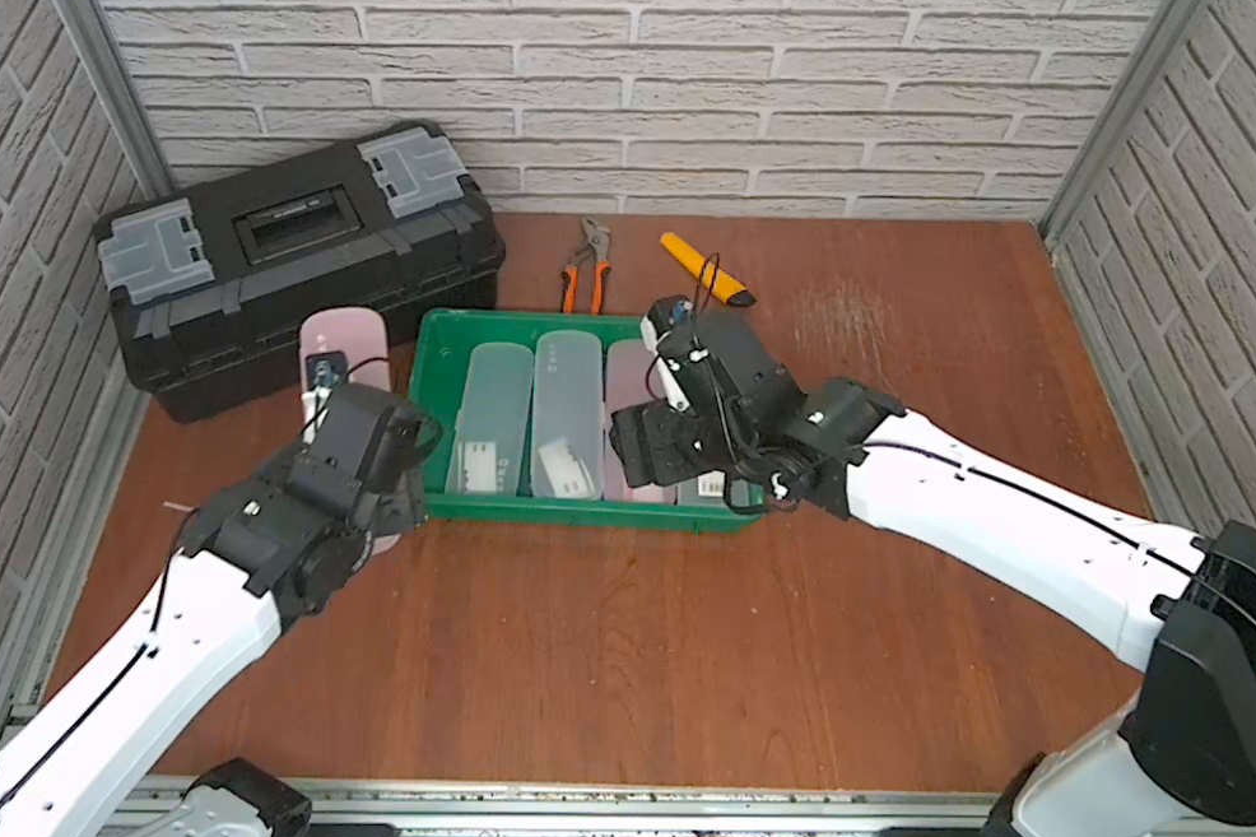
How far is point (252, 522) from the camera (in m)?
0.54
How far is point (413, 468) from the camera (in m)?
0.74
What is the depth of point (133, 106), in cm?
110.4
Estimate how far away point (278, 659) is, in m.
0.87
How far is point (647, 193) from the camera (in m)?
1.24
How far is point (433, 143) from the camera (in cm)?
106.6
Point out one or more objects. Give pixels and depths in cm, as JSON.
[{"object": "pink frosted pencil case", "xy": [362, 335], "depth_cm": 83.0}, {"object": "clear frosted pencil case", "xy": [485, 457], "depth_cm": 98.5}, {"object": "grey frosted rectangular pencil case", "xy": [711, 486], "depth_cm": 92.7}, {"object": "green plastic storage tray", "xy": [440, 339], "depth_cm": 106.9}, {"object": "black plastic toolbox", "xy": [213, 288], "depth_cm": 92.8}, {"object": "yellow utility knife", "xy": [725, 286], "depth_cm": 115.4}]
